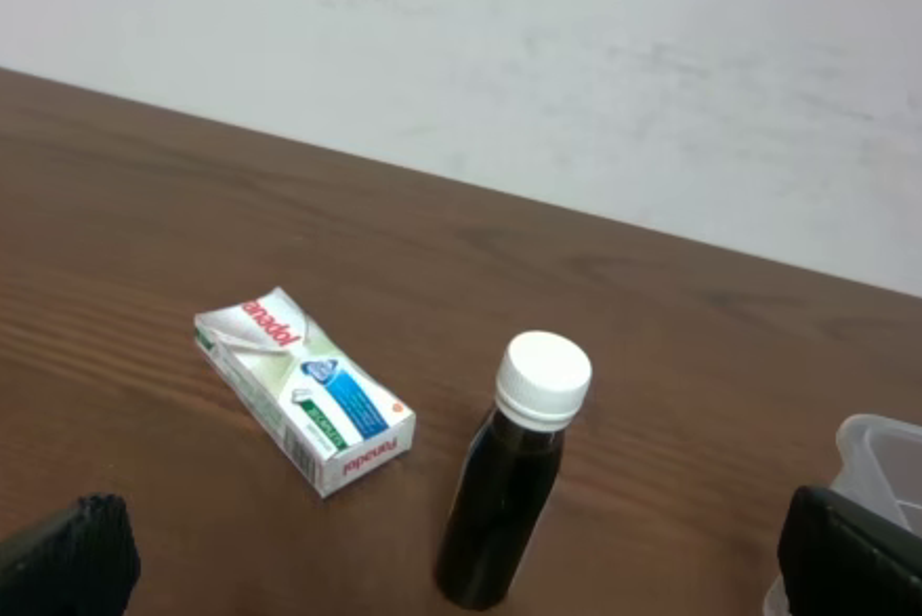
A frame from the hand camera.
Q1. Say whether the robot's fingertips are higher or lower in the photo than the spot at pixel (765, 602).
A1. higher

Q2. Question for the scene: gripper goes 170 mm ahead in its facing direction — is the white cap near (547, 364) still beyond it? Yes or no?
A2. no

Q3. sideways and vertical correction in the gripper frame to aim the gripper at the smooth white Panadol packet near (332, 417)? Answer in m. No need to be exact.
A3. 0.05 m to the left, then 0.11 m down

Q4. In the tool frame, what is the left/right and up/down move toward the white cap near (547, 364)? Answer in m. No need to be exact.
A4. 0.04 m to the right, then 0.05 m down

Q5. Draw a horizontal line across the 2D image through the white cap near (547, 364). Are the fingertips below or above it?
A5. below

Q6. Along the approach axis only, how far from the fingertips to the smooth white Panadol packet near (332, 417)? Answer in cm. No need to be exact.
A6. ~17 cm

